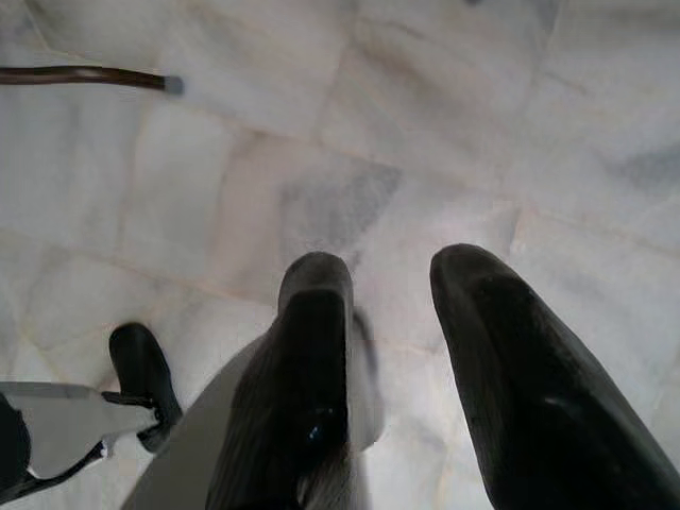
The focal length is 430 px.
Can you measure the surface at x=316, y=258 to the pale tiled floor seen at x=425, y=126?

598 mm

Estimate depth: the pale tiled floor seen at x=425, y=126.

649 mm

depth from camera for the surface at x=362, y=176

654 mm

